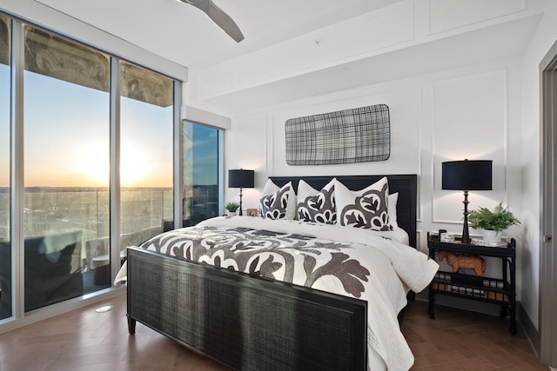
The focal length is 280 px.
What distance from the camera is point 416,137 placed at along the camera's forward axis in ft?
10.5

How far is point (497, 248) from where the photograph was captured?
2439 mm

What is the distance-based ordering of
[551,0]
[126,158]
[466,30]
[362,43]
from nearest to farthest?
[551,0] < [466,30] < [362,43] < [126,158]

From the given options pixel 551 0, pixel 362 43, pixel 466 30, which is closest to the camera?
pixel 551 0

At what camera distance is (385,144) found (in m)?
3.37

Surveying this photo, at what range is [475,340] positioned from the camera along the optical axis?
2309 millimetres

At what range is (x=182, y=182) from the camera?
4.10m

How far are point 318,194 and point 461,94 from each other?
1.89 meters

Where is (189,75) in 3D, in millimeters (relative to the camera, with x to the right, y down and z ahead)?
(-1316, -1630, 4070)

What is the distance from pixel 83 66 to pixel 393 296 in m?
3.78

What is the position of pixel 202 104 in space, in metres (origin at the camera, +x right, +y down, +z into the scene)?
(-1.18, -1.25, 4.27)

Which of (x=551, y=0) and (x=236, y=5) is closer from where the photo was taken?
(x=551, y=0)

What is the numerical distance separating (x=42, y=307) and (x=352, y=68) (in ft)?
13.2

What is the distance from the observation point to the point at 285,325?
1532mm

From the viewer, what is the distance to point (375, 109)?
3.43 metres

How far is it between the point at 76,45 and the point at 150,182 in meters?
1.72

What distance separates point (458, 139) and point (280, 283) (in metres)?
2.58

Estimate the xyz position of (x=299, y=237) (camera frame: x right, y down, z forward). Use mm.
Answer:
(177, 433, 2289)

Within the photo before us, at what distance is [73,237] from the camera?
9.85ft

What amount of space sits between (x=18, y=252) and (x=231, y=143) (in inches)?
120

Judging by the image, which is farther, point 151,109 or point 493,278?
point 151,109

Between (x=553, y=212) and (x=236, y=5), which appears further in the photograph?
(x=236, y=5)

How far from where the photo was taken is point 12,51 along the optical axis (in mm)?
2539
